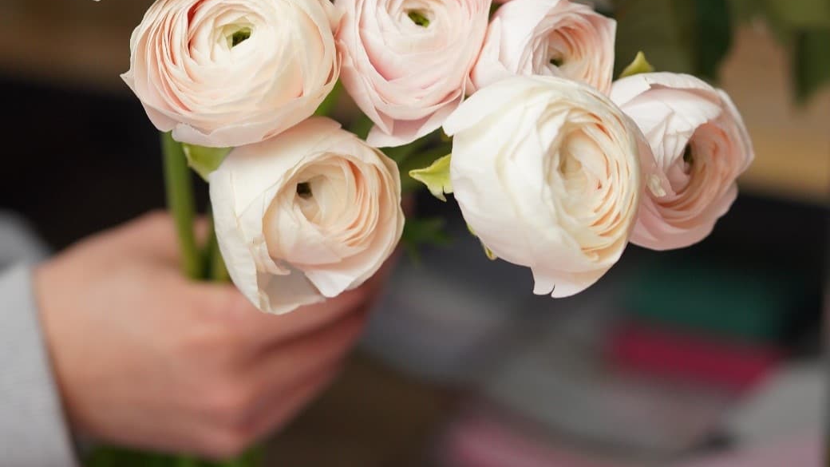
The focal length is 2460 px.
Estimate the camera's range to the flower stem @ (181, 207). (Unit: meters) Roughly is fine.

0.79 m

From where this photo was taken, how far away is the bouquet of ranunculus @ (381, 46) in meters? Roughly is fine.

0.66 m

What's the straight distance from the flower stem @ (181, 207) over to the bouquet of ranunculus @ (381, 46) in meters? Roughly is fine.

0.16 m

